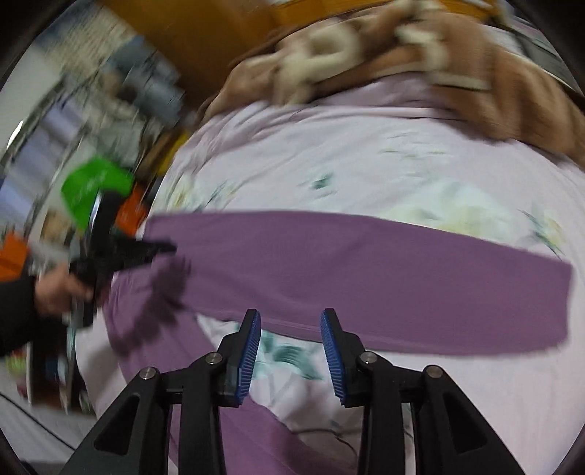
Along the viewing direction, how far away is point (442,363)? 16.6 centimeters
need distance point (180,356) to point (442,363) 36.0 centimeters
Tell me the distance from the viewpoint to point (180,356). 30.3 centimeters
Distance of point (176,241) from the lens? 48.2 centimeters
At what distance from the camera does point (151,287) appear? 43.0 centimeters
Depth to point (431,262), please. 22.0 centimeters
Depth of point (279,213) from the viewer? 37.4 centimeters
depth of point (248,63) 45.7 centimeters
